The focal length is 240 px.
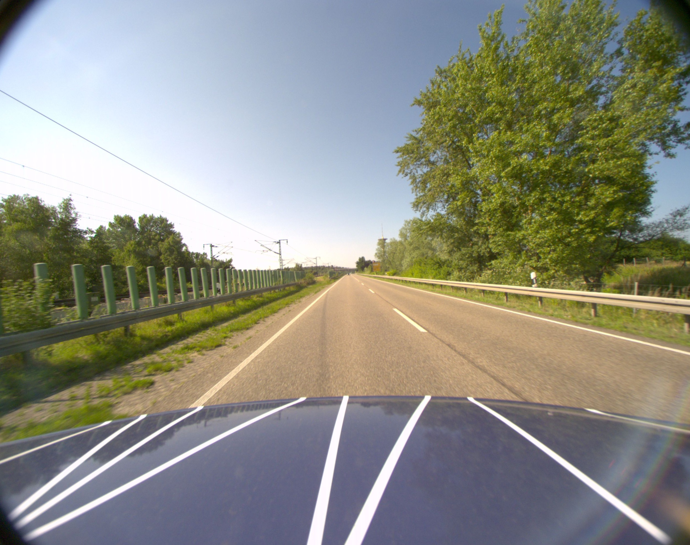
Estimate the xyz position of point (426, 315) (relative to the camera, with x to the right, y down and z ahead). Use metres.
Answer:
(3.03, 1.52, 9.16)

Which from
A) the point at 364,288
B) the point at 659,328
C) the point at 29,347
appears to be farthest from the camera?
the point at 364,288

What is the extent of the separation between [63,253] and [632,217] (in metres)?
58.3

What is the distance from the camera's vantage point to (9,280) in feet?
92.0

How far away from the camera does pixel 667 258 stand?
52539mm

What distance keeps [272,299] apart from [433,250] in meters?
31.4

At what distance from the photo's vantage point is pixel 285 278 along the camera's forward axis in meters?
22.2

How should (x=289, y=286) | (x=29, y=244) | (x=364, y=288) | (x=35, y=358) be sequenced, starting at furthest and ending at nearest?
(x=29, y=244) > (x=364, y=288) > (x=289, y=286) > (x=35, y=358)

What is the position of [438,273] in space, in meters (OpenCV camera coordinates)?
(9.24, -0.19, 24.40)

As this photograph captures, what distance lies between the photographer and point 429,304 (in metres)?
12.1

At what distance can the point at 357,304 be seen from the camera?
12.8 metres

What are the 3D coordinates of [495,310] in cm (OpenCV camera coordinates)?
(600, 140, 975)

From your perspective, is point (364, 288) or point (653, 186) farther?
point (364, 288)

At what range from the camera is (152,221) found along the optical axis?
72.8m

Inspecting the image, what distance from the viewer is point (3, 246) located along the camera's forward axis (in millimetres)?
27017

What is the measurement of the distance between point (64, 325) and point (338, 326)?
6.27 meters

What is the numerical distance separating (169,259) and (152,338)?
71347 mm

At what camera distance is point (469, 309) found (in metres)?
10.2

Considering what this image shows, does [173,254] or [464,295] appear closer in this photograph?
[464,295]

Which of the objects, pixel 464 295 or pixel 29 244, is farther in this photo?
pixel 29 244

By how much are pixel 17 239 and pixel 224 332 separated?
44273 mm

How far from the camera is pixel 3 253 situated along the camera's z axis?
26301mm

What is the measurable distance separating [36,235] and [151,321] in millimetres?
41872
